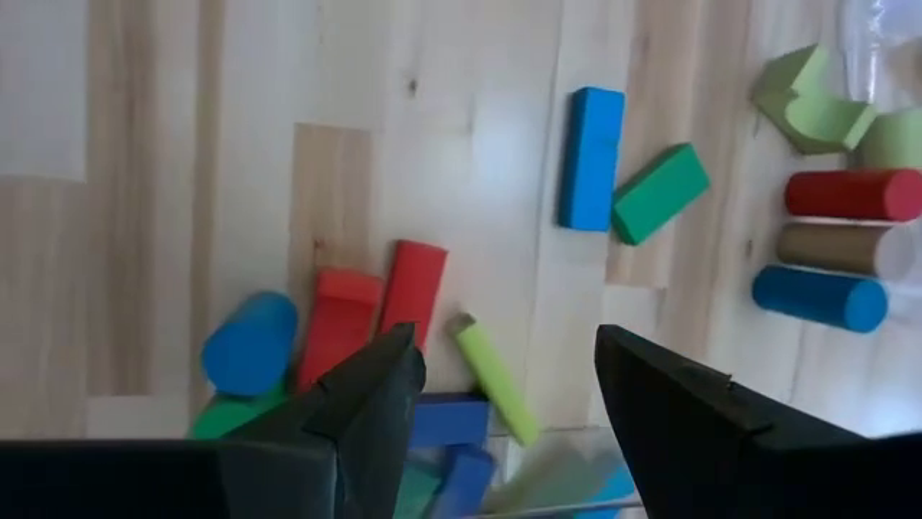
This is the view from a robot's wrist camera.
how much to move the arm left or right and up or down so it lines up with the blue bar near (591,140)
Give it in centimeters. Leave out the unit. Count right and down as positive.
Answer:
(+5.4, -3.0)
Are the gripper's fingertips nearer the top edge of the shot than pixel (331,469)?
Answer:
yes
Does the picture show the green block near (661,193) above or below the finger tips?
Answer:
above
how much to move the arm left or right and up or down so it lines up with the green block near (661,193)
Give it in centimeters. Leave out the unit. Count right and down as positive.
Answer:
(+9.8, +0.0)
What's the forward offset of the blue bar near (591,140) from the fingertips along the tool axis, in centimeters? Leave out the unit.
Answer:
15.8
